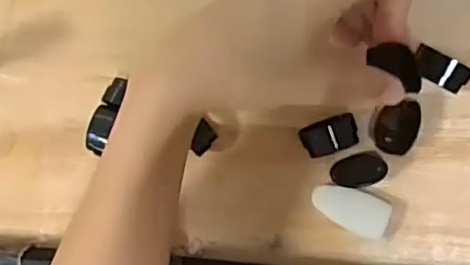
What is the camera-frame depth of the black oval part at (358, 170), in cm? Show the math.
Edges: (330, 178), (386, 163)
Physical span across the line of sight ≈ 3.5 cm
Span in pixels = √((386 − 330)² + (178 − 163)²) = 58 px
Focal length ≈ 590 px
Distance = focal length × physical span / span in pixels = 590 × 3.5 / 58 = 35.6 cm
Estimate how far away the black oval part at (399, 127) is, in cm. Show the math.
Edges: (401, 100), (401, 156)
Physical span across the line of sight ≈ 3.3 cm
Span in pixels = 156 − 100 = 56 px
Distance = focal length × physical span / span in pixels = 590 × 3.3 / 56 = 34.8 cm
